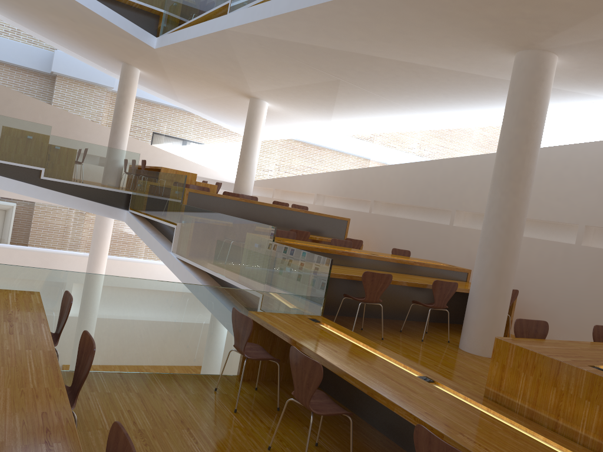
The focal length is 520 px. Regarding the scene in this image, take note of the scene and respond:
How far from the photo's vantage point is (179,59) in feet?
33.9

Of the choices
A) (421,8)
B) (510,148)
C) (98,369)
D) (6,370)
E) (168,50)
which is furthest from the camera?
(168,50)

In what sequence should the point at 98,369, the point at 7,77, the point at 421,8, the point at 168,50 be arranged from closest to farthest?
the point at 98,369
the point at 421,8
the point at 168,50
the point at 7,77

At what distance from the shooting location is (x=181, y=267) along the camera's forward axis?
7673 mm

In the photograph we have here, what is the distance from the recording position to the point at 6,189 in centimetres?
918

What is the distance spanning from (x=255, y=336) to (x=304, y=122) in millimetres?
8771

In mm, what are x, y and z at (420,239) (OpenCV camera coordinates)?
(2080, 232, 9155)

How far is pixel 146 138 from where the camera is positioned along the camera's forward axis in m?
14.8

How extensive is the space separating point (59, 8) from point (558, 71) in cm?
909

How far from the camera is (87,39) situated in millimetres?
11649

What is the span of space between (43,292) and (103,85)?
11601 mm

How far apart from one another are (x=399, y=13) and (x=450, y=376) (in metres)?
3.57

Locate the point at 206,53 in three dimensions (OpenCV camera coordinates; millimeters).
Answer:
(-1679, -3041, 9219)

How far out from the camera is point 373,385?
3.07 metres

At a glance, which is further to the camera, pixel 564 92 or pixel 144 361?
pixel 564 92

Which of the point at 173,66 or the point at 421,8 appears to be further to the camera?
the point at 173,66

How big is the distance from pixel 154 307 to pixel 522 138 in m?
4.03

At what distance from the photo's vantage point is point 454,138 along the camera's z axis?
8973 millimetres

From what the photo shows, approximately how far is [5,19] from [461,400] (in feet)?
46.4

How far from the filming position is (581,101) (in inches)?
269

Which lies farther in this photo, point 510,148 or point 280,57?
point 280,57

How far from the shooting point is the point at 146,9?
10118 mm

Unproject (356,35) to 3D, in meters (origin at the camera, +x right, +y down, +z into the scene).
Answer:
(0.67, -2.32, 6.35)
